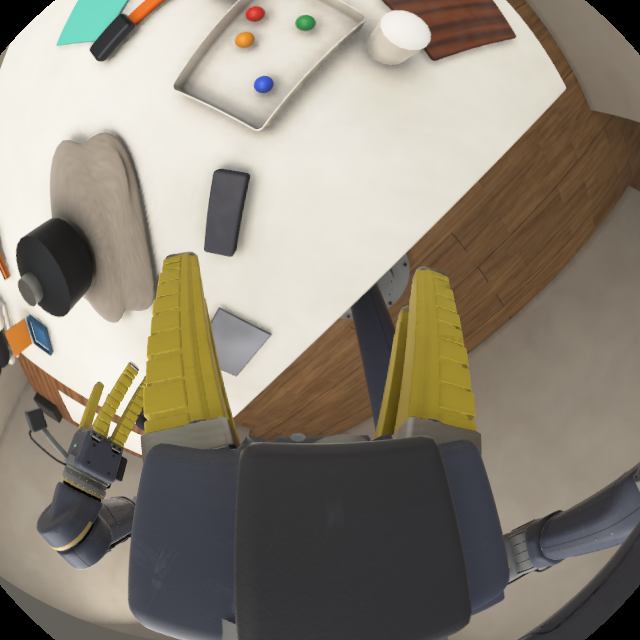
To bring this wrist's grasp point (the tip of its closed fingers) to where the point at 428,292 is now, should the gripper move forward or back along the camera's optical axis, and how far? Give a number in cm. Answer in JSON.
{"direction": "back", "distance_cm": 3.0}

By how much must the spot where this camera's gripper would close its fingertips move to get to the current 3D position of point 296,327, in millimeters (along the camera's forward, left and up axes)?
(353, 39, -34)

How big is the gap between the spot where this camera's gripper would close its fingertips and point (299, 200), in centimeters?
24.7

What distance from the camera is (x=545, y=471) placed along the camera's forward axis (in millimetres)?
848

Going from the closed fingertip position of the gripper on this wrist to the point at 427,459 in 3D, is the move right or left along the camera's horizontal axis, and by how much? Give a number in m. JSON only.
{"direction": "right", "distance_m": 0.024}

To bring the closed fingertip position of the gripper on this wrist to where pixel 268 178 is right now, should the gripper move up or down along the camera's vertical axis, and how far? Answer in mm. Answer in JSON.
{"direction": "up", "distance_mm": 181}

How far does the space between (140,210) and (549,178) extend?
71.46 inches

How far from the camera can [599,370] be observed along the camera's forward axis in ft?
2.628

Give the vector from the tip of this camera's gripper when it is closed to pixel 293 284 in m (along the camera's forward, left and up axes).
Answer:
(0.287, 0.039, 0.043)

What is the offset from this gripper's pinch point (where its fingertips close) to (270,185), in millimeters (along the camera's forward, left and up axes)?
(173, 63, 173)

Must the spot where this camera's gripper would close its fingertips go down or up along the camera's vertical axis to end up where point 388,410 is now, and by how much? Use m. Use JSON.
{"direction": "down", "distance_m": 0.058}

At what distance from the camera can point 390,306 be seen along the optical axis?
1360 millimetres

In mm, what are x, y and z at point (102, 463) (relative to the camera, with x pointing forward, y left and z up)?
(177, 252, -166)

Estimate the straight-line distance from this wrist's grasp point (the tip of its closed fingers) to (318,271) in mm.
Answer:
279

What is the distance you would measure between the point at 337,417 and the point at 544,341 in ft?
6.227

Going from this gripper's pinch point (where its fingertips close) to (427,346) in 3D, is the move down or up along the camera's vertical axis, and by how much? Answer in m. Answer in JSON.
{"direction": "down", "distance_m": 0.029}

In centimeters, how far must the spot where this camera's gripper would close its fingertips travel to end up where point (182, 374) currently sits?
9.4

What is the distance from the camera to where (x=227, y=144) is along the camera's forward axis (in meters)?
0.272

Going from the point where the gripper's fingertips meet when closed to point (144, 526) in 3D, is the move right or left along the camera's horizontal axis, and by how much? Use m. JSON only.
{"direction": "left", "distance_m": 0.029}

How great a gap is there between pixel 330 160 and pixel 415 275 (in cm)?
25.7
